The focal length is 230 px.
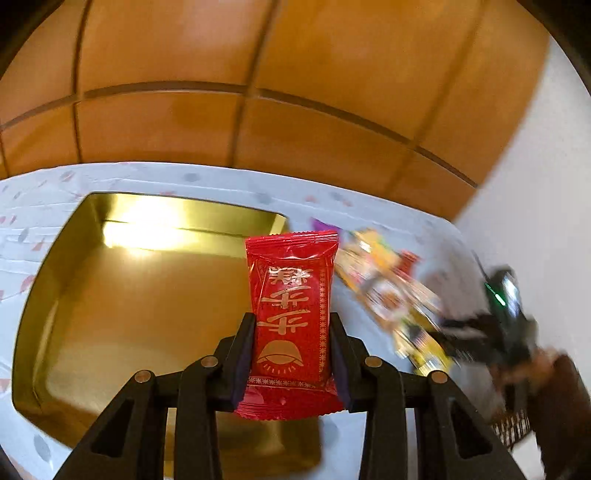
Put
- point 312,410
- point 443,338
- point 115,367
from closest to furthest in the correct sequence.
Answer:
1. point 312,410
2. point 115,367
3. point 443,338

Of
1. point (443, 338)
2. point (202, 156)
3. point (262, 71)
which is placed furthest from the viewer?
point (202, 156)

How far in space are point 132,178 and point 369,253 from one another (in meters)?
0.43

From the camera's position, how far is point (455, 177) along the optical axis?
52.0 cm

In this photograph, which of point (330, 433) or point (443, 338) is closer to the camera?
point (330, 433)

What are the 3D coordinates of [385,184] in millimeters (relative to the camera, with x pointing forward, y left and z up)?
(528, -241, 185)

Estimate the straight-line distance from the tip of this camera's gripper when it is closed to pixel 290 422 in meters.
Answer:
0.13

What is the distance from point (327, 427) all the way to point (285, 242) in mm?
198

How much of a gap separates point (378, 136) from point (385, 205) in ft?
0.56

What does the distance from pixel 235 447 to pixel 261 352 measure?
0.14 m

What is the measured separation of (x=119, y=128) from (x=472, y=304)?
0.86 m

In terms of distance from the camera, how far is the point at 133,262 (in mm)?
228

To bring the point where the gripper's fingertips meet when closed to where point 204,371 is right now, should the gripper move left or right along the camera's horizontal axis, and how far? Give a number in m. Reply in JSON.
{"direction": "left", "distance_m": 0.031}

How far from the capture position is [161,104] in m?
0.30

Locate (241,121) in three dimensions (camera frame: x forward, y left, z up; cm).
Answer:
(36.9, 9.5, 25.7)

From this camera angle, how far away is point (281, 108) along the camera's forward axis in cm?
35.9

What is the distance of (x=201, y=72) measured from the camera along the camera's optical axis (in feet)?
0.90

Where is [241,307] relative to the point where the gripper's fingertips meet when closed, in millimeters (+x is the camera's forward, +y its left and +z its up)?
(114, 55, -21)

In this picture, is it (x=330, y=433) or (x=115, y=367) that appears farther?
(x=330, y=433)

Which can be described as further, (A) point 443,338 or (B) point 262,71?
(B) point 262,71

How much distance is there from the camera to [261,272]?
4.56 inches

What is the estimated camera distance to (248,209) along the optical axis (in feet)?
0.90

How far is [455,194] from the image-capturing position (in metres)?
0.57

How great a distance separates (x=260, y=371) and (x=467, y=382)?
39.3cm

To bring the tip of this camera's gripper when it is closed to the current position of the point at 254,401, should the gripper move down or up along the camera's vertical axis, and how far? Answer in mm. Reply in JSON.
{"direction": "down", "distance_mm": 35}

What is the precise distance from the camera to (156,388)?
0.06 meters

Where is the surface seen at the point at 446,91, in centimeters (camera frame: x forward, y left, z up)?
(31.6, -34.9, 37.2)
